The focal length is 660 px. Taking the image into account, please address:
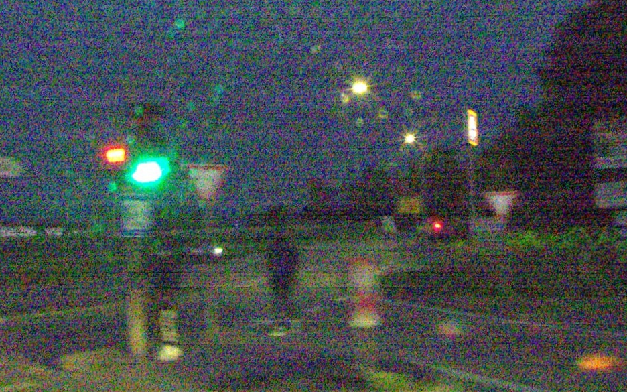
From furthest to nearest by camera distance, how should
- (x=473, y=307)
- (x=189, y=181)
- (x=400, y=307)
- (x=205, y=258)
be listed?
(x=205, y=258) → (x=400, y=307) → (x=473, y=307) → (x=189, y=181)

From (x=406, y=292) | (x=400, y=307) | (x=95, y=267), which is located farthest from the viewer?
(x=95, y=267)

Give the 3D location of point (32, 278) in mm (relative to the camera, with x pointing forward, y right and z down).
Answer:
(30517, -13387, 3758)

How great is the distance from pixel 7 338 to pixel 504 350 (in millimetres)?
8804

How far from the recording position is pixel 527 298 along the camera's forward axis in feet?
54.5

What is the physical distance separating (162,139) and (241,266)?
98.8 feet

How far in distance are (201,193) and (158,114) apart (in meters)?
2.13

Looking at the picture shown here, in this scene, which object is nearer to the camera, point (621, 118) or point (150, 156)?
point (150, 156)

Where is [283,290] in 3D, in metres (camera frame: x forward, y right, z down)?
(11.87, -0.56, 1.65)

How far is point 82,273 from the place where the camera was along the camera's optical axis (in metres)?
33.1

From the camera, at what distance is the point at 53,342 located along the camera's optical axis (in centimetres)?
1131

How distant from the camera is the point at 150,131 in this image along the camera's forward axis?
9328 millimetres

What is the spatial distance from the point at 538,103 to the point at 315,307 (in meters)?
14.1

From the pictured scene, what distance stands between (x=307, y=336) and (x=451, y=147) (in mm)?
46046

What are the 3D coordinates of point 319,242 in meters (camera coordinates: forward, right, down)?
(63.90, 0.53, 4.43)

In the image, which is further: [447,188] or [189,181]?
[447,188]

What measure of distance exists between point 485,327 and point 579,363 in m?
4.02

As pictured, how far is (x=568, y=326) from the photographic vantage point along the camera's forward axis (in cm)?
1253

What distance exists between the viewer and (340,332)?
470 inches

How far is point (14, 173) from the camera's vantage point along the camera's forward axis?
16298 millimetres

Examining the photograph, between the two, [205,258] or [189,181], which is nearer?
[189,181]

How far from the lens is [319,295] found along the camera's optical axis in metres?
20.1

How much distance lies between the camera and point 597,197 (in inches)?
1043
